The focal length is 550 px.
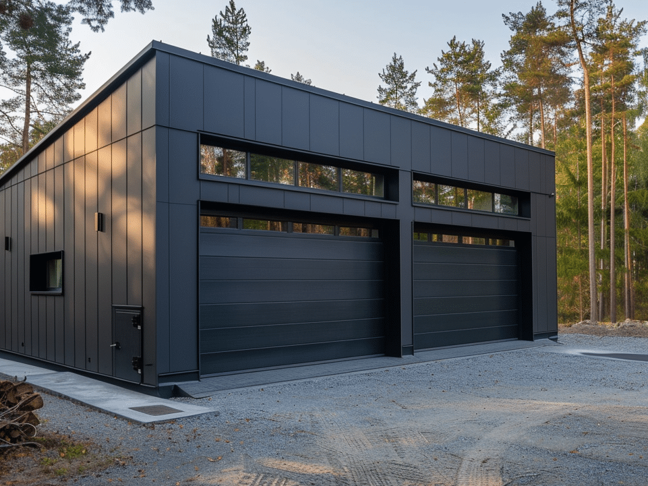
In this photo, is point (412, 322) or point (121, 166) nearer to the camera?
point (121, 166)

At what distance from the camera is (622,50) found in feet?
78.4

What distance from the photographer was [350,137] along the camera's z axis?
1075cm

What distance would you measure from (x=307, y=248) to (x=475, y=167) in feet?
17.6

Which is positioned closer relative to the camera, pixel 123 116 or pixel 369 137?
pixel 123 116

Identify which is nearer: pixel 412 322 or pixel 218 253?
pixel 218 253

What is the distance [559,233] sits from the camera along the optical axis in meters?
28.1

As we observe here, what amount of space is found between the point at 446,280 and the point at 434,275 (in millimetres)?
439

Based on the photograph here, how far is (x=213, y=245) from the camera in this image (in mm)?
9033

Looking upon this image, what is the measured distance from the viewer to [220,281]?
9091mm

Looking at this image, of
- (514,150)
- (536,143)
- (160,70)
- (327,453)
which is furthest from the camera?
(536,143)

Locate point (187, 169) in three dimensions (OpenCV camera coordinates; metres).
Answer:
(-2.07, -1.11, 8.48)

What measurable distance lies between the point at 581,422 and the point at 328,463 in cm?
300

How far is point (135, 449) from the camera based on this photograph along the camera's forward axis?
5.27 m

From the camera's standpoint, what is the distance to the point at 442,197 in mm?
12805

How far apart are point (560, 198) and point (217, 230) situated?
24.6 meters

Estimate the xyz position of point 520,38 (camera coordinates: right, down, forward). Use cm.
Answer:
(925, -960, 2569)

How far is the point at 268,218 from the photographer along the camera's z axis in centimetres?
981

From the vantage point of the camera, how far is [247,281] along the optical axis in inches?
372

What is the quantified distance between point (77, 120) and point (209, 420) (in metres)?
6.90

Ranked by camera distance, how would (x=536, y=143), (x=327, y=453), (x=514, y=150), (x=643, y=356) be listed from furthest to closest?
(x=536, y=143), (x=514, y=150), (x=643, y=356), (x=327, y=453)

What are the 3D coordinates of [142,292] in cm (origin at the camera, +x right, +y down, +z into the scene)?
(-269, 74, 837)

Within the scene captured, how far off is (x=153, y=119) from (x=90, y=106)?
2.57m
